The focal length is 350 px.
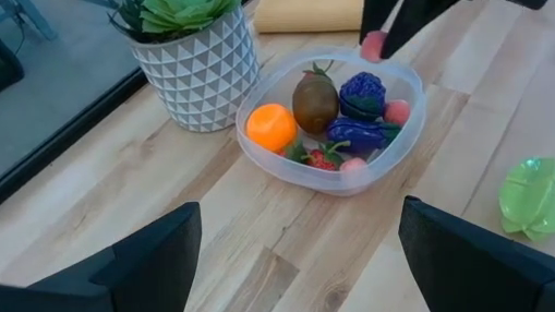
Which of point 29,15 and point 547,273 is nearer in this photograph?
point 547,273

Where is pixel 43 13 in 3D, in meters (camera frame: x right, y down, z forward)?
(-2.087, -1.266, 3.029)

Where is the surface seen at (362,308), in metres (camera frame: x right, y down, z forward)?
(0.066, 0.118, 0.277)

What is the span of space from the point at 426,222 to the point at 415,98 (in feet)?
0.930

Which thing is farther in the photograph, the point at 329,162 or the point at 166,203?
the point at 166,203

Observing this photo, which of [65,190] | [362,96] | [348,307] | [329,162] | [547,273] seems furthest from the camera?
[65,190]

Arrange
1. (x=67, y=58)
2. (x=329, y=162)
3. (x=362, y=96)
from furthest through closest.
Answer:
(x=67, y=58) → (x=362, y=96) → (x=329, y=162)

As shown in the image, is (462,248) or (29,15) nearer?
(462,248)

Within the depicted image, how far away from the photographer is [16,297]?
39mm

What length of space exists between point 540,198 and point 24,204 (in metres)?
0.525

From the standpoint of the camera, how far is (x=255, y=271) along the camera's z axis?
0.311m

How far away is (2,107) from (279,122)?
260.4cm

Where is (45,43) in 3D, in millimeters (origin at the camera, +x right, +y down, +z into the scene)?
(-1821, -884, 2671)

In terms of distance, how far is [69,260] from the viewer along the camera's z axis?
1.163 ft

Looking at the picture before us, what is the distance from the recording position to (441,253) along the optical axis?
0.085m

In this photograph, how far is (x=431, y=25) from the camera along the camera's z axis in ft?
1.575

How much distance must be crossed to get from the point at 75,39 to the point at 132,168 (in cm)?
272.3

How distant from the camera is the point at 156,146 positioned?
435 millimetres

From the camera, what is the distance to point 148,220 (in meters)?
0.367

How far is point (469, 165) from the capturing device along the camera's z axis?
338 mm

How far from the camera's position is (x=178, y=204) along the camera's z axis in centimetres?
37.4

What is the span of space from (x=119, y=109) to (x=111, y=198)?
6.25 inches

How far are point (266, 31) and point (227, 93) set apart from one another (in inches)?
7.53
